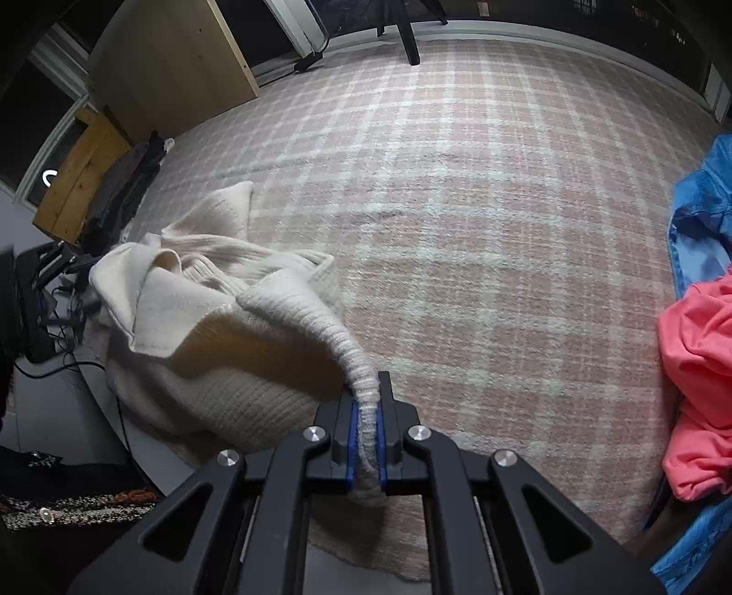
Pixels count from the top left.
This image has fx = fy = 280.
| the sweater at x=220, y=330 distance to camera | 0.12 metres |
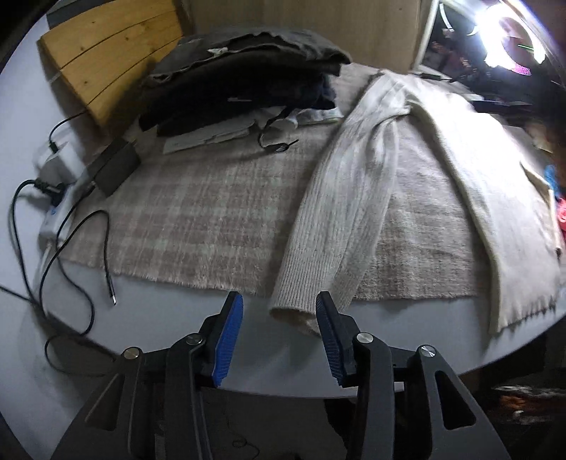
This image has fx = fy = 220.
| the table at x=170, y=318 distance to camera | 0.16 metres |
